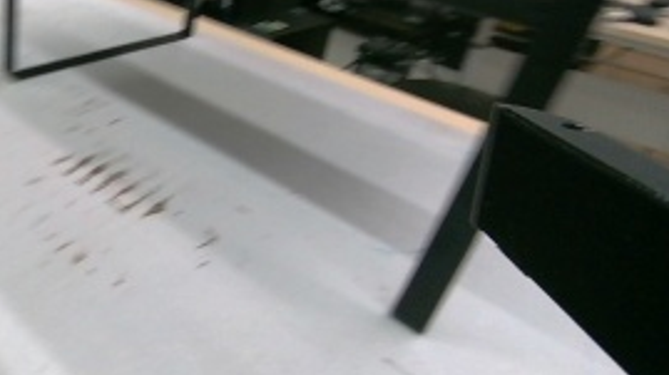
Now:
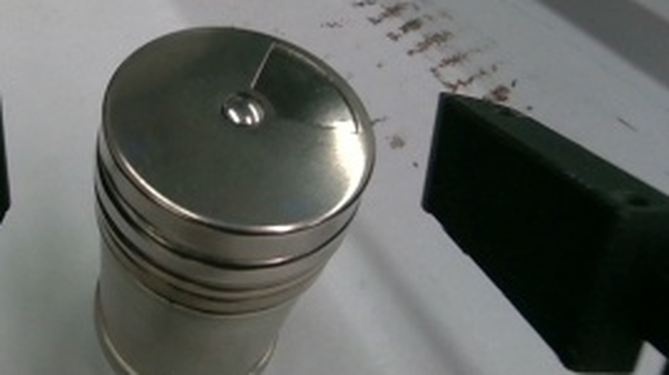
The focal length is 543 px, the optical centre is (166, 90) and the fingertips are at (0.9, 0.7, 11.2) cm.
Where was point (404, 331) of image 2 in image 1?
out of view
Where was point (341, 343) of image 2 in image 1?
out of view
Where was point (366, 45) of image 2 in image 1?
[60, 192]
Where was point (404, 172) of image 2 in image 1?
[81, 279]
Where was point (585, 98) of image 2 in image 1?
[217, 198]
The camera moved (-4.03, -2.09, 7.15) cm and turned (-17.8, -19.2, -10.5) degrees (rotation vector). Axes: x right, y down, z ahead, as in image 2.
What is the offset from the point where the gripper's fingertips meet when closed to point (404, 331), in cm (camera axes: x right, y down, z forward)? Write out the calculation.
In image 1: out of view, so can't triangulate
Depth ≈ 13.9 cm
Right of the camera = (x − centre x) × depth ÷ focal length = (404 − 166) × 13.9 ÷ 543 = 6.1 cm
Down from the camera = (y − centre y) × depth ÷ focal length = (331 − 90) × 13.9 ÷ 543 = 6.2 cm
Offset = (right, down, depth) − fingertips = (6.1, 6.2, 13.9) − (0.9, 0.7, 11.2) = (5.2, 5.5, 2.7) cm
Between the fingers? no
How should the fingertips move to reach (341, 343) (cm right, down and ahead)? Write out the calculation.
In image 1: out of view, so can't triangulate
Depth ≈ 13.5 cm
Right of the camera = (x − centre x) × depth ÷ focal length = (341 − 166) × 13.5 ÷ 543 = 4.4 cm
Down from the camera = (y − centre y) × depth ÷ focal length = (343 − 90) × 13.5 ÷ 543 = 6.3 cm
Offset = (right, down, depth) − fingertips = (4.4, 6.3, 13.5) − (0.9, 0.7, 11.2) = (3.5, 5.6, 2.3) cm
Between the fingers? no
